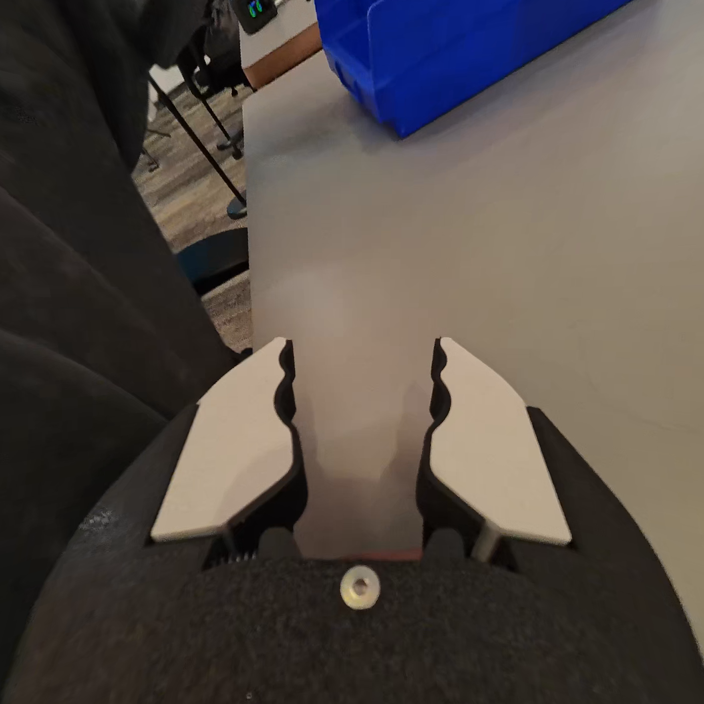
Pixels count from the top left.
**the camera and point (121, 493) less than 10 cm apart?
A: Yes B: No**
A: Yes

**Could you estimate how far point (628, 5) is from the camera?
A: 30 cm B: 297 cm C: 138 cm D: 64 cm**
A: 30 cm

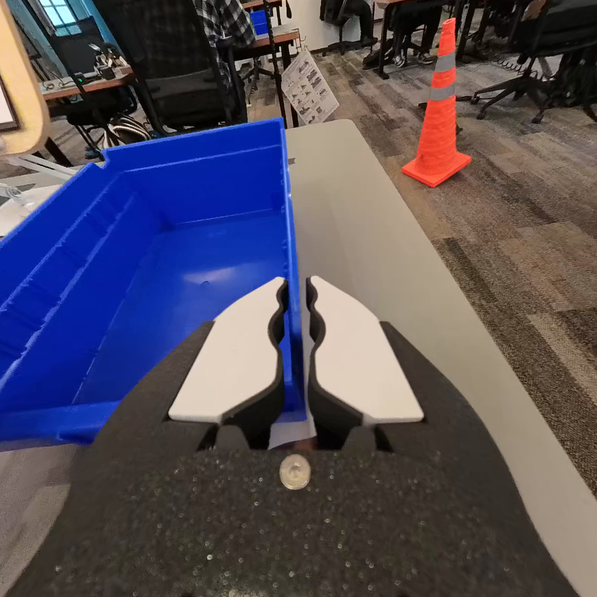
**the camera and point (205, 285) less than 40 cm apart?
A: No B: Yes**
B: Yes

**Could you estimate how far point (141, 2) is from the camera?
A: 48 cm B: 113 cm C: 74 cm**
B: 113 cm

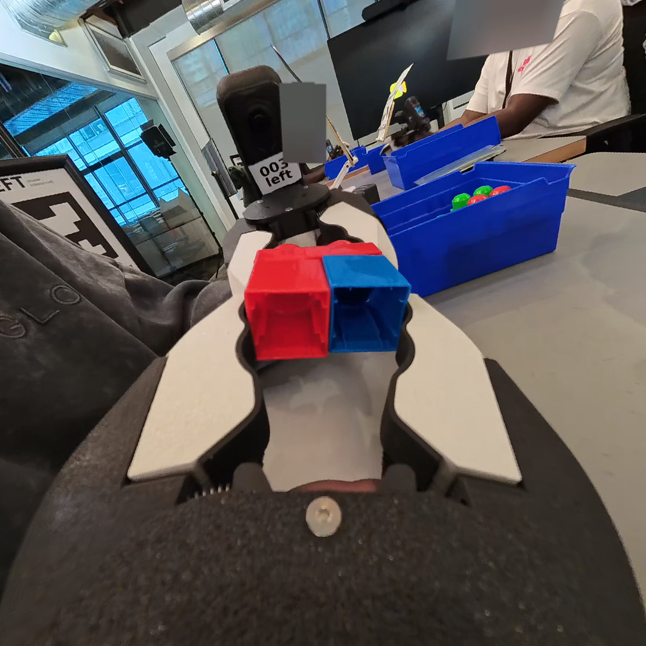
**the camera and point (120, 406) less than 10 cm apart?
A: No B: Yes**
B: Yes

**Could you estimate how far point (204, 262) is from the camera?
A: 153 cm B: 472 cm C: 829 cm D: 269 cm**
B: 472 cm

